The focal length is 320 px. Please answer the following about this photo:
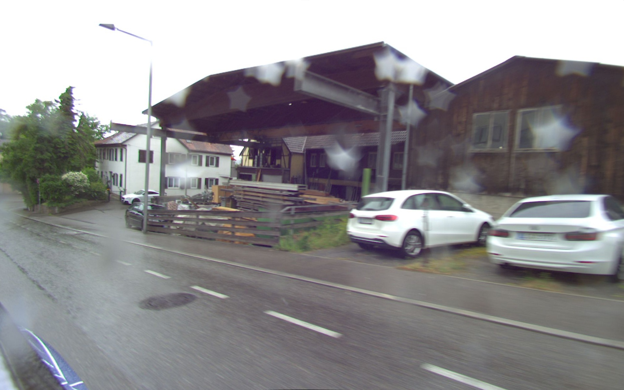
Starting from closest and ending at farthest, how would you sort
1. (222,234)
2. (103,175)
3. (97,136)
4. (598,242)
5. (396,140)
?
(598,242) < (222,234) < (396,140) < (103,175) < (97,136)

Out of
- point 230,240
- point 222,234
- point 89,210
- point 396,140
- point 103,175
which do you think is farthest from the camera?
point 103,175

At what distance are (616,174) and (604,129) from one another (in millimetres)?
1137

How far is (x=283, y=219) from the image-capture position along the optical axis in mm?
8826

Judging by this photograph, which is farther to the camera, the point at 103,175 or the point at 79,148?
the point at 103,175

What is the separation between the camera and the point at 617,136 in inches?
316

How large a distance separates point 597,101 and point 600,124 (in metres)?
0.59

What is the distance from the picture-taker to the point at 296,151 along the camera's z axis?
32334 millimetres

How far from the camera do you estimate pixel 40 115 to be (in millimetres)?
32983

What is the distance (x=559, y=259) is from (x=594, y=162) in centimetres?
523

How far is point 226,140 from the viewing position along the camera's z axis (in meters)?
28.9

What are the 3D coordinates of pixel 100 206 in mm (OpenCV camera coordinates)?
(-19439, 1172, 30517)

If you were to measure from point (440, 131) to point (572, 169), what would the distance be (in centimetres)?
397

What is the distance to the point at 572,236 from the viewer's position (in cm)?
493

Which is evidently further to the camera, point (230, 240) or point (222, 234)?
point (222, 234)

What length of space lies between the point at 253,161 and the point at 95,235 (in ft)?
72.5

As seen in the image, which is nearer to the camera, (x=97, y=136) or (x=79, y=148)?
(x=79, y=148)

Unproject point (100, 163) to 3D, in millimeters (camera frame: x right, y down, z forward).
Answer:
(-25788, -3707, 40394)

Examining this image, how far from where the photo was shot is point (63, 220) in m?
24.2

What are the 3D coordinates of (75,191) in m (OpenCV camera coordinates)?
(-21.20, -0.20, 29.71)

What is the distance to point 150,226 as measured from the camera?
14.6 m

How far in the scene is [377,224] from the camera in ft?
24.5

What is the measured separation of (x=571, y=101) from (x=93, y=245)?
50.0 ft
